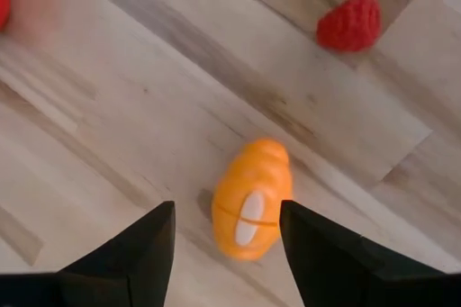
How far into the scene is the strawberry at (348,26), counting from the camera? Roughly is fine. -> 0.13 meters
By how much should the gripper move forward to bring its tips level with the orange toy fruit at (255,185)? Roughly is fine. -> 0.04 meters
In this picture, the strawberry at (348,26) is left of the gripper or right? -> right
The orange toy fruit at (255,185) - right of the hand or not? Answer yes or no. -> yes
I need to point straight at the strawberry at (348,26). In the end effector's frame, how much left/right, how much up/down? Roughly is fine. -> right: 0.05 meters / up: 0.07 meters
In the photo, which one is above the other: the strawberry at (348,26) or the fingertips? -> the strawberry at (348,26)
